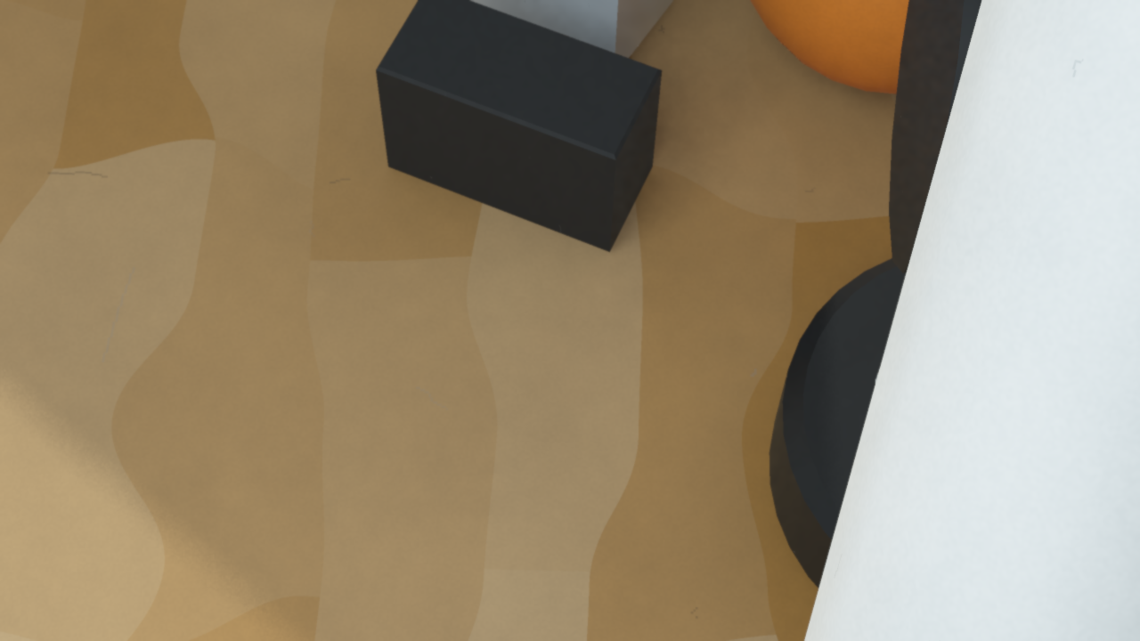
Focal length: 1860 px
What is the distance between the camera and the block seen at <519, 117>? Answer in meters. 0.430
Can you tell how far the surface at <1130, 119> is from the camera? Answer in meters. 0.191
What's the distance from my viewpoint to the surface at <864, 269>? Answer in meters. 0.462
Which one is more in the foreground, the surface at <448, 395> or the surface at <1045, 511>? surface at <1045, 511>
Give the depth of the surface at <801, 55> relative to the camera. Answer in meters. 0.462
